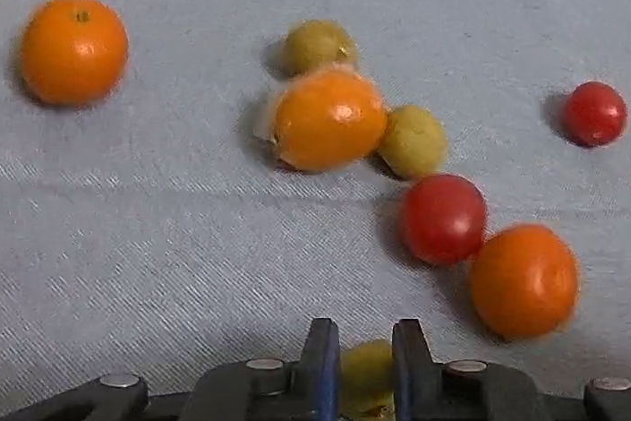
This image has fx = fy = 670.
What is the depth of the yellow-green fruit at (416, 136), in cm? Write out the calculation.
Physical size ≈ 2.5 cm
Endpoints: (388, 166), (435, 118)
Size in pixels = √((435 - 388)² + (166 - 118)²) = 67 px
Distance from the camera = focal length · physical size / size in pixels = 670 · 2.5 / 67 = 25.0 cm
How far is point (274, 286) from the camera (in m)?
0.203
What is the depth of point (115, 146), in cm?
21.2
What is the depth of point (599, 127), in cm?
29.6
